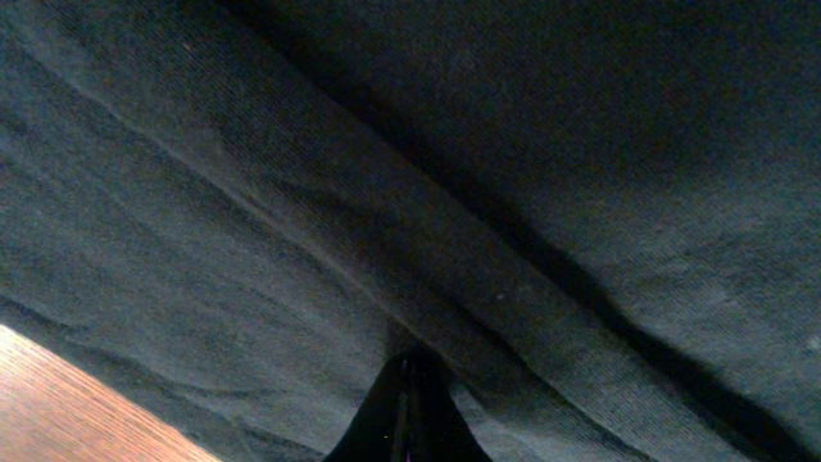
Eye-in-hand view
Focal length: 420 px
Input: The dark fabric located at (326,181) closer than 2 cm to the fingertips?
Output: No
